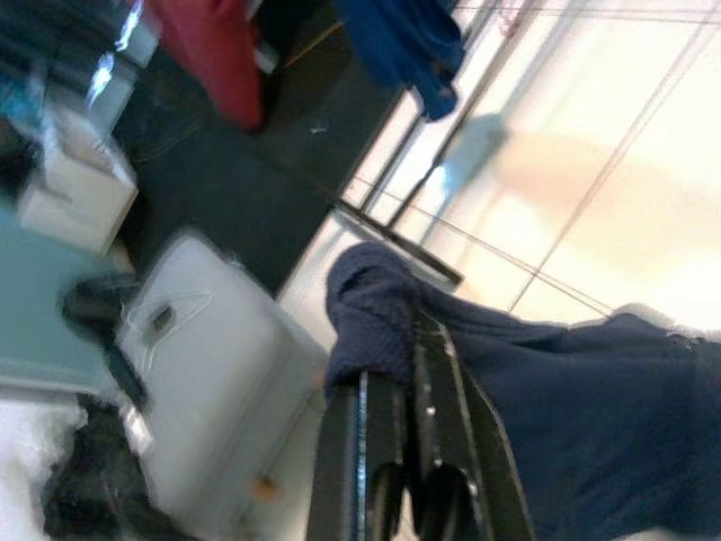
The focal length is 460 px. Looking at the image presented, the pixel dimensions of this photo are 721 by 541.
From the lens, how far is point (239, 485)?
0.960 m

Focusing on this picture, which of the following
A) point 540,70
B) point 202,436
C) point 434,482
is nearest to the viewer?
point 434,482

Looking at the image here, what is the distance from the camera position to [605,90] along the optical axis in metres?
0.943

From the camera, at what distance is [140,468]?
904mm

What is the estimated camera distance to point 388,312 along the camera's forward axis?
0.280ft

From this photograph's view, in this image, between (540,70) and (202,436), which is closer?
(202,436)

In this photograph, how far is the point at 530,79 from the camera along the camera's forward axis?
3.520 feet

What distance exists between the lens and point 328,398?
0.076 metres

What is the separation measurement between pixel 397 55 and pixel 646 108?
0.491 metres

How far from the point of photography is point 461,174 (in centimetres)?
112.1

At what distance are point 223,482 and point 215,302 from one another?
36.7 centimetres

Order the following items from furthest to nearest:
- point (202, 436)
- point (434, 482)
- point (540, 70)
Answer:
1. point (540, 70)
2. point (202, 436)
3. point (434, 482)

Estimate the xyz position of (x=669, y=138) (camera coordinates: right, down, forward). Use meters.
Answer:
(0.557, -0.246, 0.841)

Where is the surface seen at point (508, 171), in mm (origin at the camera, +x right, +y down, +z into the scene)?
(321, -225, 1035)

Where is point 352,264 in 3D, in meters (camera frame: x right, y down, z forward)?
(-0.003, -0.002, 0.104)

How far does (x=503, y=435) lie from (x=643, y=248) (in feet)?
2.890

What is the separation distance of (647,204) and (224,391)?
0.851m

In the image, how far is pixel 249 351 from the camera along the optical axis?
869mm

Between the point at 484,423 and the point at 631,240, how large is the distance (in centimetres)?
89.0

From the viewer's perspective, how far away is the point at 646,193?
84.0 cm

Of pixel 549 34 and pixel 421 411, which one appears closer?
pixel 421 411

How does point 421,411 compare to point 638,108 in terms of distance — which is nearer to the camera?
point 421,411

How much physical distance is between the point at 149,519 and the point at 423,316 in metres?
0.967
